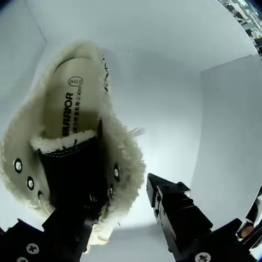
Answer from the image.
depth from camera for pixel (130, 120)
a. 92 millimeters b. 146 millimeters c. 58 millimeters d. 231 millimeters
b.
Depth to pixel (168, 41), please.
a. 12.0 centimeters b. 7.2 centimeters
a.
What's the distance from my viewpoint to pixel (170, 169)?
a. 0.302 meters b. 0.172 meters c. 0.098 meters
b.
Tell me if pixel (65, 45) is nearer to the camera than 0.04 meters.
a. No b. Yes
a.
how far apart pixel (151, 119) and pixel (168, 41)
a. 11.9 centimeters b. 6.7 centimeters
a.
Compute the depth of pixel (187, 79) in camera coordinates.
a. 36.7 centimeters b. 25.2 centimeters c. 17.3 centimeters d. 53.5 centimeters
c.
